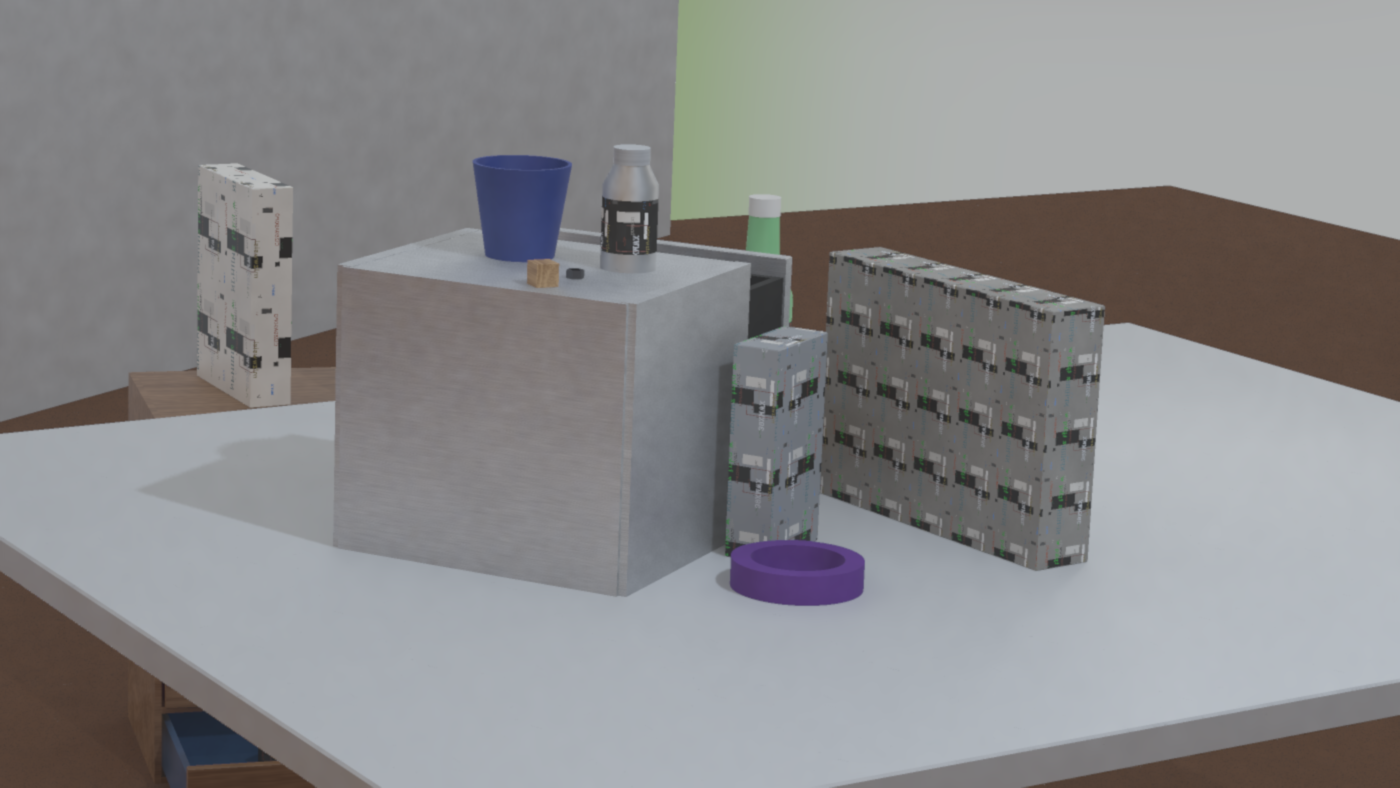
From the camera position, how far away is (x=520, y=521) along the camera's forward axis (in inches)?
102.30

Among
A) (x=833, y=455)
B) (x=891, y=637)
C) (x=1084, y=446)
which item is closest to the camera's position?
(x=891, y=637)

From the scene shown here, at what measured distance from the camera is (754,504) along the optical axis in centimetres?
267.8

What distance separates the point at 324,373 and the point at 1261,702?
2087 mm

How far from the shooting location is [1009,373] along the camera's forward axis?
269.5cm

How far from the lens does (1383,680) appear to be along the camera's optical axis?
8.001 feet

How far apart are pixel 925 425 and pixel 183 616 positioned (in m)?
0.674

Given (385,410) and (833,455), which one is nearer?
(385,410)

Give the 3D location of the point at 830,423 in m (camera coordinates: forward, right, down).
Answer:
(2.893, 0.115, 0.026)

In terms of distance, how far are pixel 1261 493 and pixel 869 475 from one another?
0.383 metres

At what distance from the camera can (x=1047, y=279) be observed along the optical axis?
7621 millimetres

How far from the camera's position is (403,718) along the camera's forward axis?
2.264 metres

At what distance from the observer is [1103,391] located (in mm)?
3371

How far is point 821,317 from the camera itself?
23.229 feet

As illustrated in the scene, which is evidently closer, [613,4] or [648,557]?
[648,557]

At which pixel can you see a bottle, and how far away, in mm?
(629, 212), 2635 mm

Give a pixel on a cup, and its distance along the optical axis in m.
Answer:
[521, 204], 2.657 m

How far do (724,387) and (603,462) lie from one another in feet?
0.580

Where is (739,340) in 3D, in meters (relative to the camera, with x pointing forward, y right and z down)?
(2.708, 0.033, -0.044)
